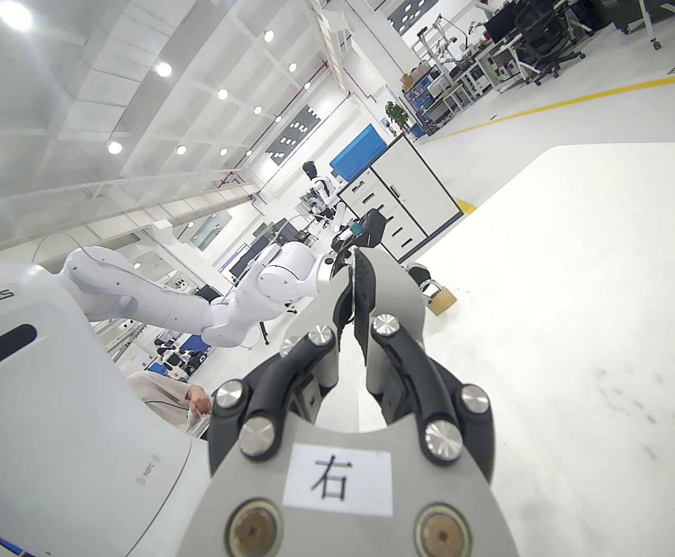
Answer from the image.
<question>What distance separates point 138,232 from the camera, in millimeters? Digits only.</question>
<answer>4640</answer>
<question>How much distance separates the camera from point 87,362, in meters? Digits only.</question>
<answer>0.313</answer>
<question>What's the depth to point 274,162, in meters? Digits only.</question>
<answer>5.954</answer>
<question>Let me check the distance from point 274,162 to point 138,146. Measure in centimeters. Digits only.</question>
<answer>279.5</answer>
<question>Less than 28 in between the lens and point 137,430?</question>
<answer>yes</answer>
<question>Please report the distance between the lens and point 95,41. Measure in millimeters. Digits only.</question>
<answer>2184</answer>
